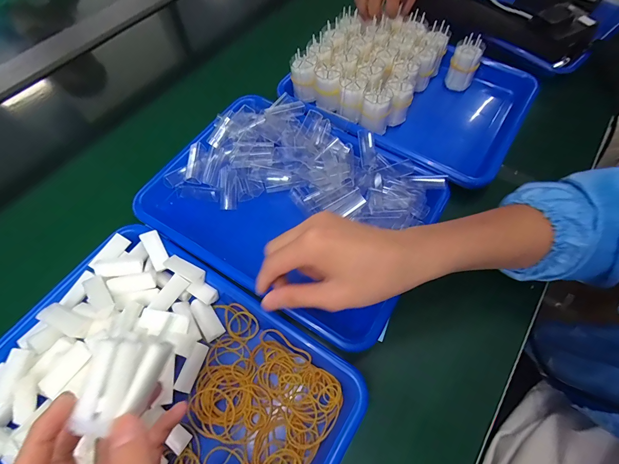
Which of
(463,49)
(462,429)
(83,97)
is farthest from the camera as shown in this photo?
(83,97)

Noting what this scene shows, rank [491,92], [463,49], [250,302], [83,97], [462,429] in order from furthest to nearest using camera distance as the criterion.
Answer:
[83,97] > [491,92] > [463,49] > [462,429] > [250,302]

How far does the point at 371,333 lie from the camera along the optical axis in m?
0.309

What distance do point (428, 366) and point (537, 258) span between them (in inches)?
7.58

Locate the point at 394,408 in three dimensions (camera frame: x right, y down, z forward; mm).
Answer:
(104, 218, 388)

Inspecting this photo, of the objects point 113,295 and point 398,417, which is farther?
point 398,417

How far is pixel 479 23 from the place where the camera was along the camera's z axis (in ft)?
1.823

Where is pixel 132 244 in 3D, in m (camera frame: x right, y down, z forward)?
(-0.206, 0.014, 0.368)

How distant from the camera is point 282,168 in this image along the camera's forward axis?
1.348ft

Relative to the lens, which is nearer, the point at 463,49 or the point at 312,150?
the point at 312,150

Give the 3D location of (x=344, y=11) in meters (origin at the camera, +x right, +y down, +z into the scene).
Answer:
(0.054, -0.346, 0.492)

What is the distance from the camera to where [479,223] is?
0.913 feet

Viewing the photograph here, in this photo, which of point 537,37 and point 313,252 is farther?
point 537,37

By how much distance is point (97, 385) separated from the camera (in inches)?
7.18

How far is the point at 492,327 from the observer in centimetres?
37.1

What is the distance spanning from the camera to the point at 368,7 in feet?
1.595

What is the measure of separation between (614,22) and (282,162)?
24.87 inches

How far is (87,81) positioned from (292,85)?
57.16 inches

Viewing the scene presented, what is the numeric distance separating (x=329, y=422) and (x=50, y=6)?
4.899 ft

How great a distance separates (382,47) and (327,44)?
0.080 meters

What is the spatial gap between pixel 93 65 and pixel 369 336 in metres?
1.756

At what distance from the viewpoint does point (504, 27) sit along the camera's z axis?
0.544 metres

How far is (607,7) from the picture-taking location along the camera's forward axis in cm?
54.8
